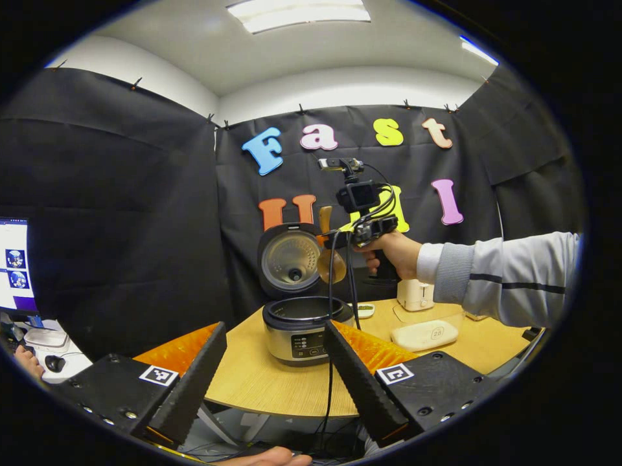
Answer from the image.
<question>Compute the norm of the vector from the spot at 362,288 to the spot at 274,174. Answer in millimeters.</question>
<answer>Approx. 877 millimeters.</answer>
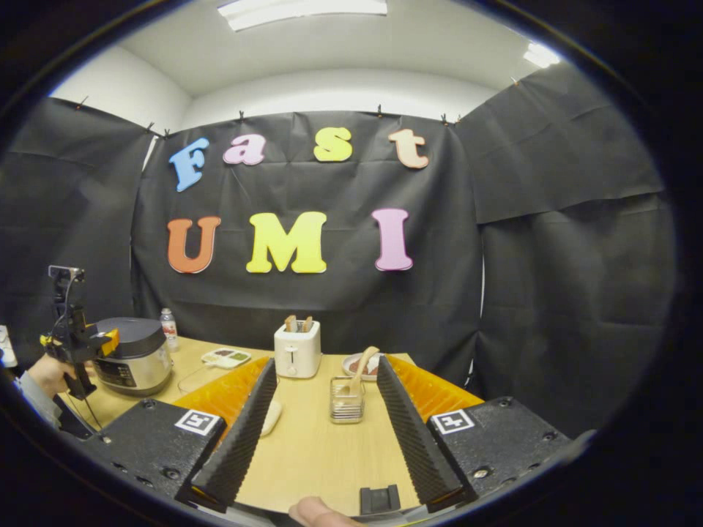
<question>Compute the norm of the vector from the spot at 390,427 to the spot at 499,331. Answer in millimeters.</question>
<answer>Approx. 755 millimeters.</answer>
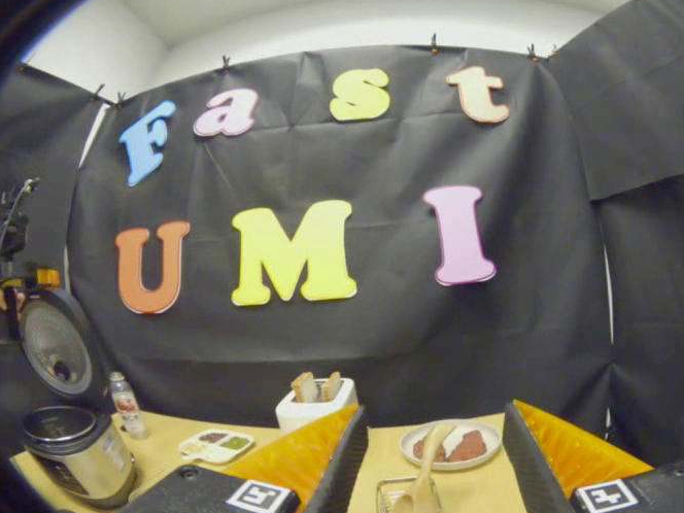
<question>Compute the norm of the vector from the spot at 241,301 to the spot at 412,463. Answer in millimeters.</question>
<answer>Approx. 642 millimeters.</answer>
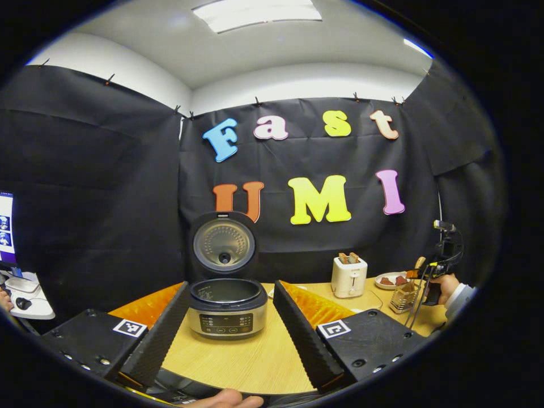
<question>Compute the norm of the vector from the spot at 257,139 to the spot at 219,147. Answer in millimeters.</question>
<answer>Approx. 274 millimeters.</answer>
